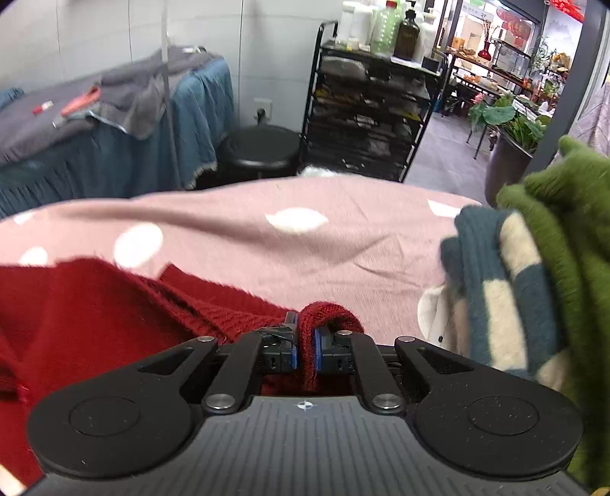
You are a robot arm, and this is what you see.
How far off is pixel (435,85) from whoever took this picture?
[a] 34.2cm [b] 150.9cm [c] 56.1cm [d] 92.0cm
c
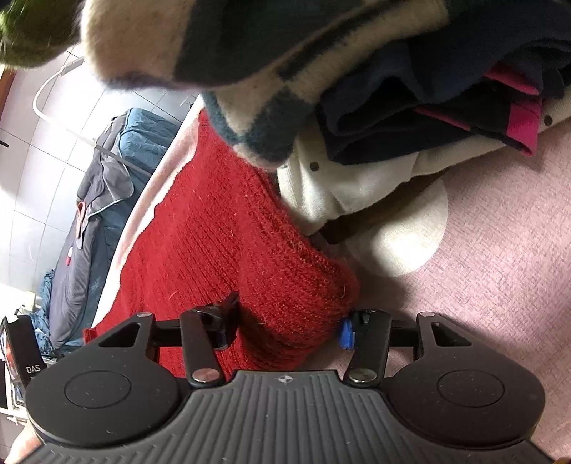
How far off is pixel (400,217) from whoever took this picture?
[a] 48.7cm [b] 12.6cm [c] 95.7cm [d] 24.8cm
b
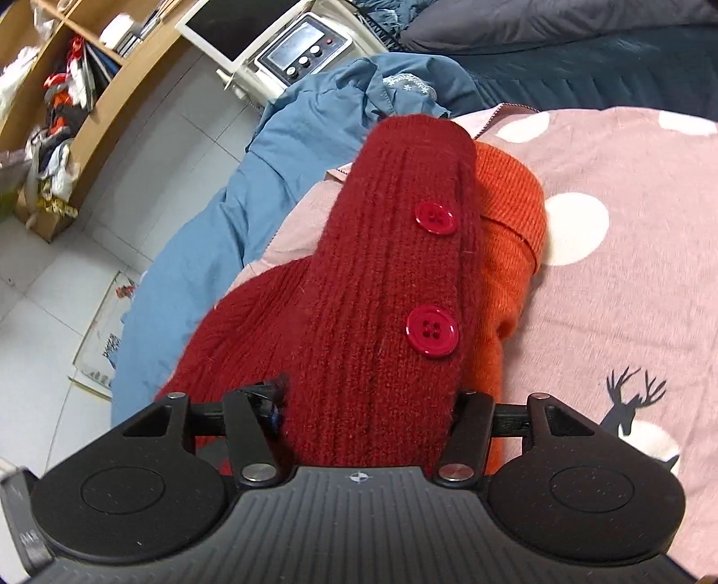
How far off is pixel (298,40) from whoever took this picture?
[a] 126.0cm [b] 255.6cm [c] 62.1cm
c
